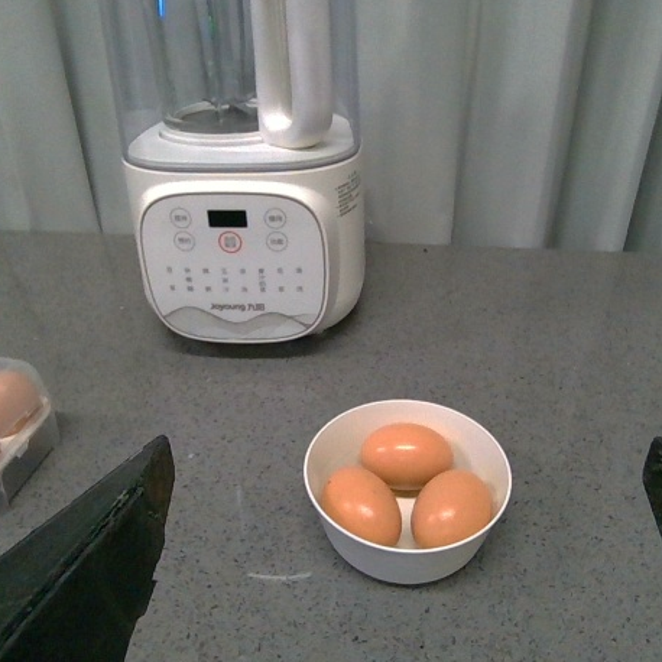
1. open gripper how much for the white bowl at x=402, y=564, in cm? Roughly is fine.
approx. 12 centimetres
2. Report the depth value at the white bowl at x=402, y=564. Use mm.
approx. 298 millimetres
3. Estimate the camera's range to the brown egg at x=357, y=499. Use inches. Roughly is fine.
approx. 13 inches
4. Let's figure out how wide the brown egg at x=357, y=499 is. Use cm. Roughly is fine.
approx. 3 centimetres
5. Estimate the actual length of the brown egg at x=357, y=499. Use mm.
approx. 48 millimetres
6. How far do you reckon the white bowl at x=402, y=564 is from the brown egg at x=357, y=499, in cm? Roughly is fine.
approx. 4 centimetres
